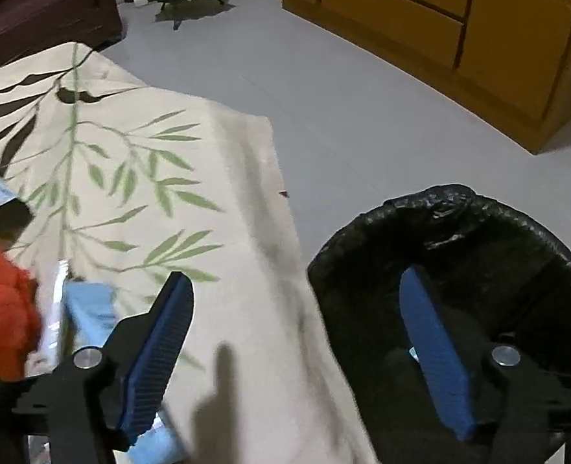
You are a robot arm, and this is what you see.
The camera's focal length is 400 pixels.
> I want to know how far the flowered cloth seen at (134,158) is from the camera.
A) 436mm
B) 219mm
B)
> Measure the straight-line distance from the flowered cloth seen at (134,158) to the point at (159,376).
A) 284mm
B) 93mm
C) 495mm
D) 162mm
D)
> What's the camera depth reading for the point at (509,348)?
A) 152mm
B) 76mm
B)
> What is the distance between the camera and the point at (230,241)?
A) 181mm
B) 282mm
A)
> Which is nearer to us in this shot, the point at (159,376) or the point at (514,222)?
A) the point at (514,222)
B) the point at (159,376)
B)
> Let me check the distance from the point at (230,241) to the point at (168,419).
A) 355mm
B) 136mm
C) 220mm
D) 84mm
D)
> The point at (311,85) is how far from the camera?
A) 766mm
B) 3741mm
C) 2205mm
D) 1300mm
D)
